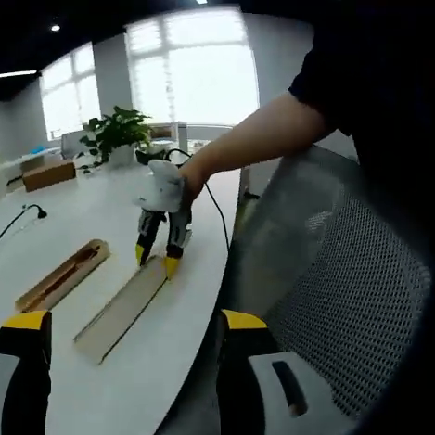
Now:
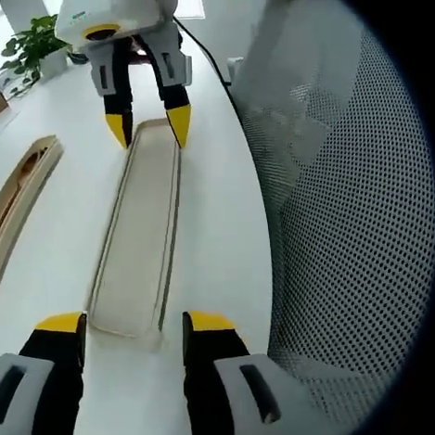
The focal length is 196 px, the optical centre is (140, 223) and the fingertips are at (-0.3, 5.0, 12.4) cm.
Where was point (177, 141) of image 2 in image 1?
[166, 275]
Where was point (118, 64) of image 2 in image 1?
[153, 221]
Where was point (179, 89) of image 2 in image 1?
[177, 248]
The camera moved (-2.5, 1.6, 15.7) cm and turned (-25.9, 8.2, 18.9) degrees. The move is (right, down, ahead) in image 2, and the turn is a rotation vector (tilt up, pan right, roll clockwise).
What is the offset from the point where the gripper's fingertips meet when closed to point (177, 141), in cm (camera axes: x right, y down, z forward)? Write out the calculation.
Match in image 1: (166, 275)
Lens distortion: too large to triangulate
Estimated depth ≈ 18.5 cm
Right of the camera ≈ 3.8 cm
Down from the camera ≈ -8.3 cm
Offset = (right, down, depth) - fingertips = (3.8, -8.3, 18.5) - (-0.3, 5.0, 12.4) = (4.1, -13.3, 6.1) cm
Is that point where the fingertips would close? no
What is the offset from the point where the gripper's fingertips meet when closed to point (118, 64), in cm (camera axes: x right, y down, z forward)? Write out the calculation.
Match in image 1: (153, 221)
Lens distortion: too large to triangulate
Estimated depth ≈ 14.5 cm
Right of the camera ≈ -2.2 cm
Down from the camera ≈ -15.6 cm
Offset = (right, down, depth) - fingertips = (-2.2, -15.6, 14.5) - (-0.3, 5.0, 12.4) = (-1.9, -20.6, 2.1) cm
Is that point where the fingertips would close? no
